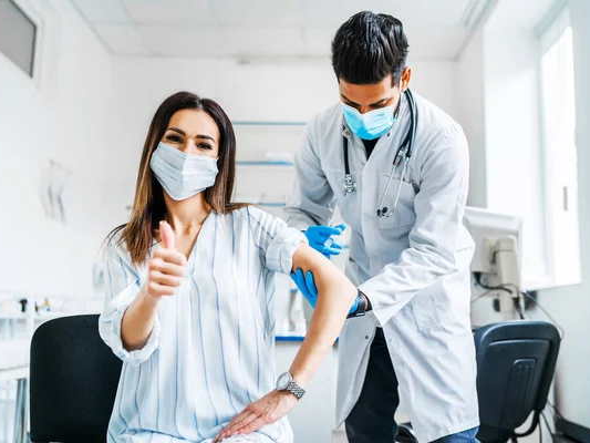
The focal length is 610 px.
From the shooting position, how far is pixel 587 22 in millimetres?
2368

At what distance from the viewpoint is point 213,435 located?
1.10 m

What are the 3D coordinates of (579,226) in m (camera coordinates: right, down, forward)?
(1.15, 0.02, 2.46)

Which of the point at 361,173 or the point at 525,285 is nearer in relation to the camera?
the point at 361,173

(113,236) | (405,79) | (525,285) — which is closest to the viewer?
(113,236)

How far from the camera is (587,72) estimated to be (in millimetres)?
2360

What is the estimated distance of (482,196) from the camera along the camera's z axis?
13.2 ft

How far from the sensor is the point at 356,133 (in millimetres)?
1500

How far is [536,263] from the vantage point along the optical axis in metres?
3.69

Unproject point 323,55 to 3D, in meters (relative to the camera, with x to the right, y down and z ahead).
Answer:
(0.22, -1.28, 4.71)

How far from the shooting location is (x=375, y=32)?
4.39 ft

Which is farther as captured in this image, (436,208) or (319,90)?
(319,90)

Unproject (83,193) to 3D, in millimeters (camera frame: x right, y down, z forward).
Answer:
(-1481, -198, 4271)

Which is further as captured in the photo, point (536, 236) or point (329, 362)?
point (536, 236)

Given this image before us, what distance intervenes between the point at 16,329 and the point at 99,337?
1927mm

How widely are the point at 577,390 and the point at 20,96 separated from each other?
3151 millimetres

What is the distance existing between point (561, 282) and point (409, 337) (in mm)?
2373

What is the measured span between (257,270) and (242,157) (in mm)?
3426

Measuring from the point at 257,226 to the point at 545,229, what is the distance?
117 inches

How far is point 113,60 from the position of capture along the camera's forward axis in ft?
15.7

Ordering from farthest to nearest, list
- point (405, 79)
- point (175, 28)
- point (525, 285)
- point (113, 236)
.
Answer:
point (175, 28) → point (525, 285) → point (405, 79) → point (113, 236)

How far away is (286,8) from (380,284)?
3069 mm

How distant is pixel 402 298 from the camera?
54.6 inches
